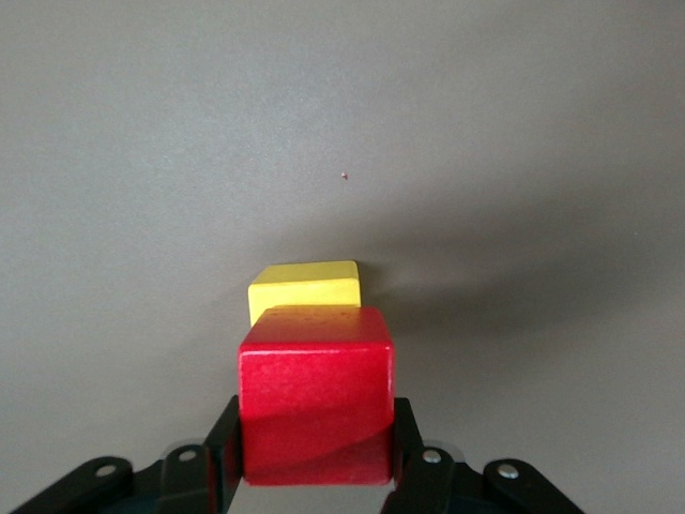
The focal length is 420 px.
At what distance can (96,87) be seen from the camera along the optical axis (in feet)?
0.70

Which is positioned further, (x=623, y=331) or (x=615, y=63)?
(x=623, y=331)

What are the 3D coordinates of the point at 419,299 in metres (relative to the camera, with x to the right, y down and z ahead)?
(0.042, 0.021, 0.236)

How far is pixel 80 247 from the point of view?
226 millimetres

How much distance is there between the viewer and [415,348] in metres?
0.24

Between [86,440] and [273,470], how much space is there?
0.17 metres

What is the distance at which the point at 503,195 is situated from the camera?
0.23 m

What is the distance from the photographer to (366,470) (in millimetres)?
139

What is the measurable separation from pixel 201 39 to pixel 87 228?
0.387 feet

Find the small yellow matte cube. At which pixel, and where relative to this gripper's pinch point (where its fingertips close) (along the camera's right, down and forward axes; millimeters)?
(305, 289), offset (-8, -50, 25)

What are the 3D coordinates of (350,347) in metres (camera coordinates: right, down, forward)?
(0.002, 0.028, 0.136)

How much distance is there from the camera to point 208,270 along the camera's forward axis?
0.23 m

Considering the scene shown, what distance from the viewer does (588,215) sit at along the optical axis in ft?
0.75

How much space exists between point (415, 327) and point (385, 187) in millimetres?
81

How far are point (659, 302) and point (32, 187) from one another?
0.36 meters

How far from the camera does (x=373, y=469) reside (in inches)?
5.48

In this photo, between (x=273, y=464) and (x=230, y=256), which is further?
(x=230, y=256)

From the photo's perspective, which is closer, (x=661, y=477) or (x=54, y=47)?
(x=54, y=47)
